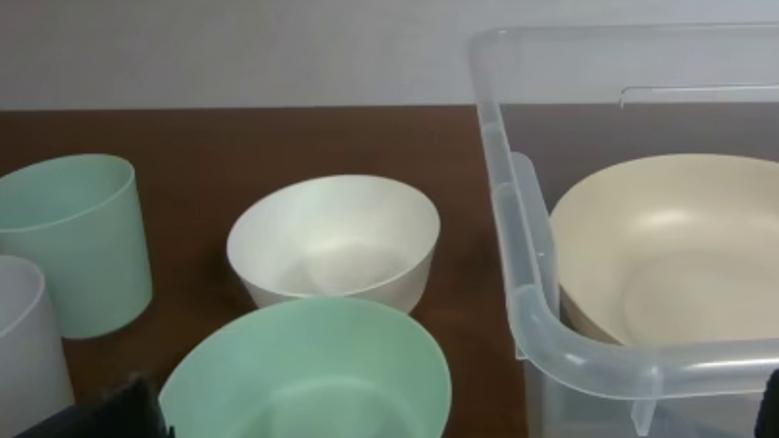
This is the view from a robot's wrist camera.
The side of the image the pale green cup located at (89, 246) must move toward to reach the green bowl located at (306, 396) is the right.
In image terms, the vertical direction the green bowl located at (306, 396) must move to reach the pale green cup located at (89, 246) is up.
